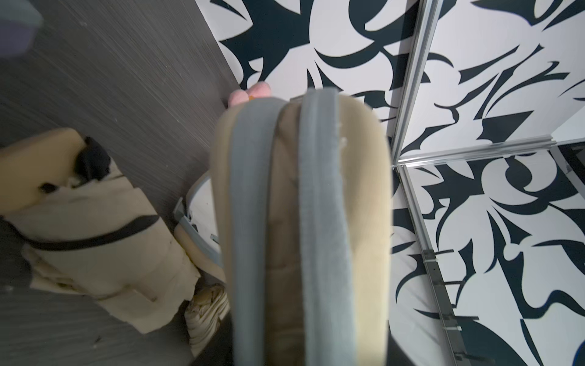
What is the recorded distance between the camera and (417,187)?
0.751m

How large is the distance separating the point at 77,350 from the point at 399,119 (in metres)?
0.707

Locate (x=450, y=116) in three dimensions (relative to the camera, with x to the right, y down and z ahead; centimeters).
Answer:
(46.9, -17.1, 62.9)

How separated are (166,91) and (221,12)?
0.773 ft

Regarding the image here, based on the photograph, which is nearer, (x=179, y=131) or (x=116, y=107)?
(x=116, y=107)

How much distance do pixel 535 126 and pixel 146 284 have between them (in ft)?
3.445

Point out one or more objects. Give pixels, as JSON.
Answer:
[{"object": "sleeve", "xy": [364, 221]}]

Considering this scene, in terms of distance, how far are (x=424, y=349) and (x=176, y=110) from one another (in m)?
0.773

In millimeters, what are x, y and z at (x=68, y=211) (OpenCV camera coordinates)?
(-136, 20, 121)

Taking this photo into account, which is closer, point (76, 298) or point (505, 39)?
point (76, 298)

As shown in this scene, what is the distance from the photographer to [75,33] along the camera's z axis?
0.564 ft

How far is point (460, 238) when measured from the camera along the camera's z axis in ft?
2.107

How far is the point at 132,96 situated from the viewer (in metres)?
0.216

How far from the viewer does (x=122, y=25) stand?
8.41 inches

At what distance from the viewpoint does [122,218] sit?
0.143m

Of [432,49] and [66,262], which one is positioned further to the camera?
[432,49]

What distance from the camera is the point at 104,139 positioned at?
18.4 centimetres

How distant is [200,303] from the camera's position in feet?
0.803
